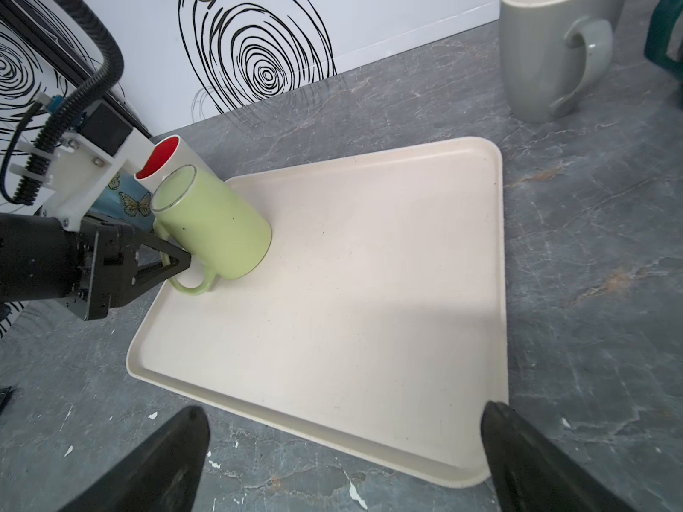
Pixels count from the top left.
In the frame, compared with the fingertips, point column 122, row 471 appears lower.
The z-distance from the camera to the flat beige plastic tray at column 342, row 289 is 26.7 centimeters.
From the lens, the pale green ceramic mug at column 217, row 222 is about 28.9 centimeters away.
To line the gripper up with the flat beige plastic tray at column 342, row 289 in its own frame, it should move 0.3 centimeters to the left and 5.8 centimeters down.
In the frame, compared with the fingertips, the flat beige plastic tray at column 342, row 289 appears higher.
